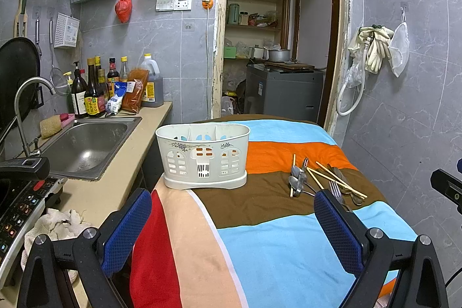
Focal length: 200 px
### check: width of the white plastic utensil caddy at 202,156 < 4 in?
Nope

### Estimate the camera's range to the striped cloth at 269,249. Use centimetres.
28.1 cm

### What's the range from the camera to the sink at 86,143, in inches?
28.0 in

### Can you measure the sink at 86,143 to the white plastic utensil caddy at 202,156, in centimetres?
67.0 cm

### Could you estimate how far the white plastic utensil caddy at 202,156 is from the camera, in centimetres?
37.8 cm

